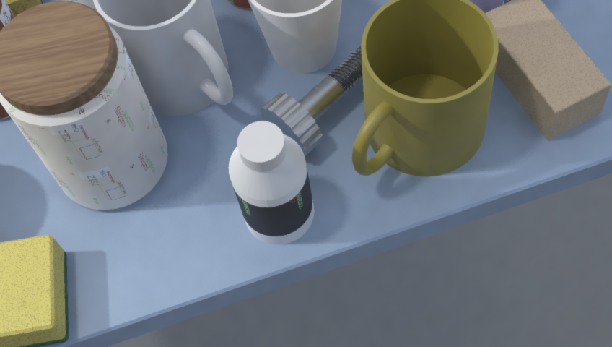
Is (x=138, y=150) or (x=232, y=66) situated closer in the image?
(x=138, y=150)

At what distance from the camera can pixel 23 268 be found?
64.3 cm

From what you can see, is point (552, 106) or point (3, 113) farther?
point (3, 113)

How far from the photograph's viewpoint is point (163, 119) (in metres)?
0.729

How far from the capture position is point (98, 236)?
2.254ft

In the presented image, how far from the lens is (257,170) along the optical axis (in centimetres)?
59.3

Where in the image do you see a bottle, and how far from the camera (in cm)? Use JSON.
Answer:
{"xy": [271, 183], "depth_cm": 60.0}

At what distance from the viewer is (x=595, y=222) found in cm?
152.0

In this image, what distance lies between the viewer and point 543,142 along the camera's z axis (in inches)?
27.21

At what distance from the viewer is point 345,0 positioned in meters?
0.767

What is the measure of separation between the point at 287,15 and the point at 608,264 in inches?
39.38

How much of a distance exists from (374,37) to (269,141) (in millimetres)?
118

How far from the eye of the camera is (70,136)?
59.4 cm

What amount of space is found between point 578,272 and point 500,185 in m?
0.870

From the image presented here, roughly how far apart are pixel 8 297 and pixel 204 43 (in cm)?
21.9

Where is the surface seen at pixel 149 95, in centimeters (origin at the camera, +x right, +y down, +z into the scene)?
(-11.9, -5.9, 71.0)

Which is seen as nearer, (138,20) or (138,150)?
(138,150)

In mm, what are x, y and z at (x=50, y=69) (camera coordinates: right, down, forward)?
(-158, -64, 576)
